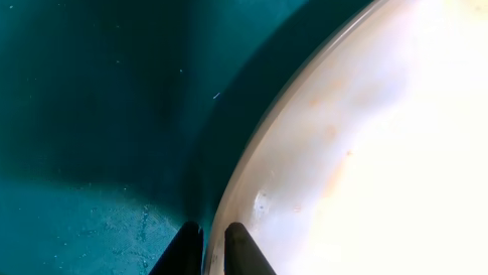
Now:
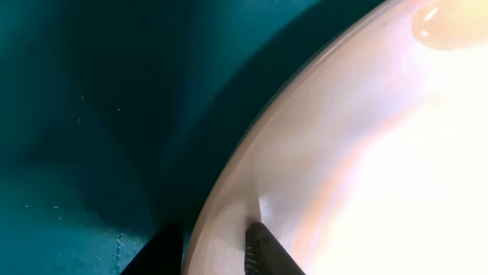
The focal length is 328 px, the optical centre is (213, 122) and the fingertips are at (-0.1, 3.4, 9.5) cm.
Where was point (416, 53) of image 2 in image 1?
[445, 20]
